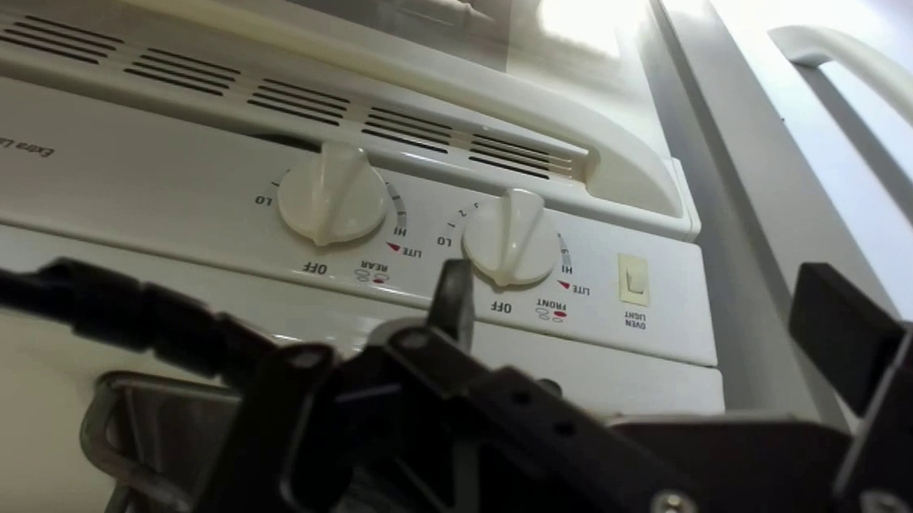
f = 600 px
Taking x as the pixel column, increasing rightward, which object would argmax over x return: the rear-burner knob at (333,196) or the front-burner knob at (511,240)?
The front-burner knob.

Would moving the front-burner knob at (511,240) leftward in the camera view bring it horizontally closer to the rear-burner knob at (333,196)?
Yes.

